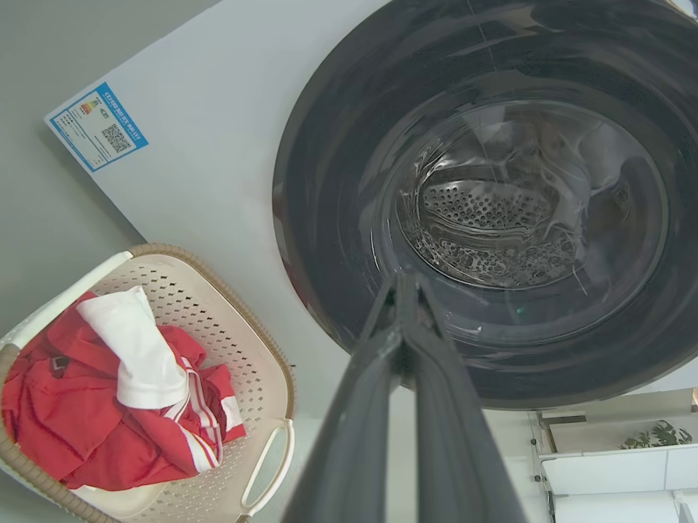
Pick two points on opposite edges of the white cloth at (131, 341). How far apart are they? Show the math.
Physical size ≈ 13.2 cm
Opposite edges: (110, 294), (161, 407)
Apparent size = sqrt((161 - 110)^2 + (407 - 294)^2) = 124 px
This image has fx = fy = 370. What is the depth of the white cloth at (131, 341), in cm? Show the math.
Distance = focal length * physical size / apparent size = 370 * 13.2 / 124 = 39.4 cm
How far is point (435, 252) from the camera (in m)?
0.455
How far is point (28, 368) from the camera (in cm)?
33.0
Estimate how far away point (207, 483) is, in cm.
43.6
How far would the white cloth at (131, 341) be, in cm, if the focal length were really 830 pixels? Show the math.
Distance = focal length * physical size / apparent size = 830 * 13.2 / 124 = 88.4 cm
